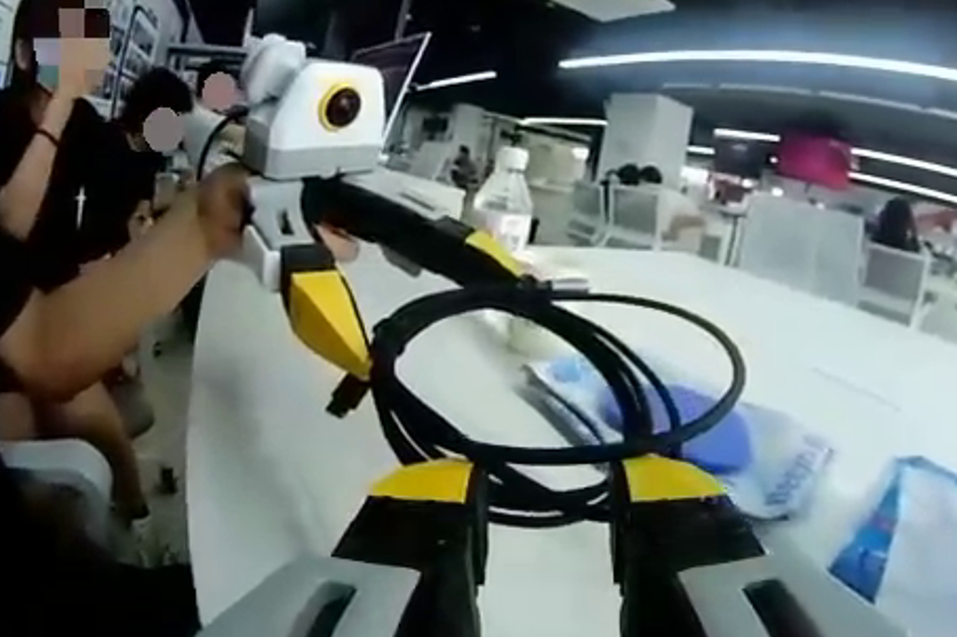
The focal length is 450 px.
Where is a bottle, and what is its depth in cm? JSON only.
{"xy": [502, 207], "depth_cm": 44.1}
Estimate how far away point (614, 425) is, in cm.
27.7
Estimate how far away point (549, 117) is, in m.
5.615
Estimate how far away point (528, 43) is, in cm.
514.0
